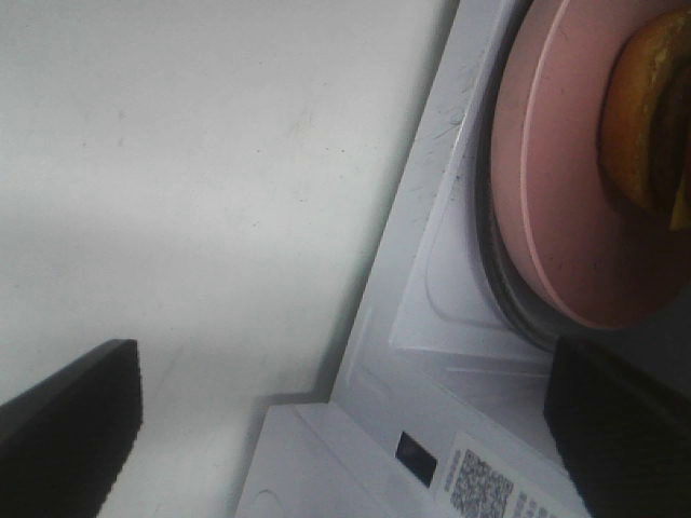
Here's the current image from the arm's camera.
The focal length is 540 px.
If I wanted my jaws lined up with the sticker at (x=482, y=487), how far would I slide sideways?
A: right by 40 millimetres
B: left by 40 millimetres
A
which way in the cam pic up or down so the jaws face the sticker at (x=482, y=487)
A: down
B: up
A
